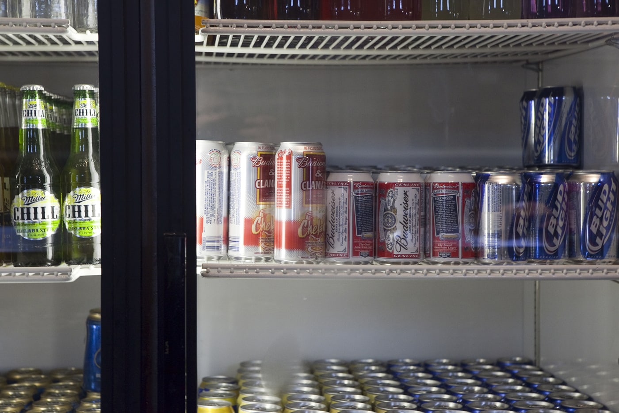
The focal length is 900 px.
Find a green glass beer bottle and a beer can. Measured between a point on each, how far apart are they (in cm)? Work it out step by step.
Green glass beer bottle: pixel (35, 189), depth ≈ 117.0 cm
Beer can: pixel (300, 202), depth ≈ 115.8 cm
Offset in the image plane ≈ 34.4 cm
Depth offset = 117.0 - 115.8 = 1.2 cm
Distance = sqrt(offset in the image plane^2 + depth offset^2) = sqrt(34.4^2 + 1.2^2) = 34.4 cm
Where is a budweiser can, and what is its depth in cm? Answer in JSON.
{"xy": [212, 199], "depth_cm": 118.2}
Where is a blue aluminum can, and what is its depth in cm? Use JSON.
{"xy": [547, 216], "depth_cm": 118.7}
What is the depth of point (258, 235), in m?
1.18
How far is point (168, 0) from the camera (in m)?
1.06
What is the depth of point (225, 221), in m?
1.19
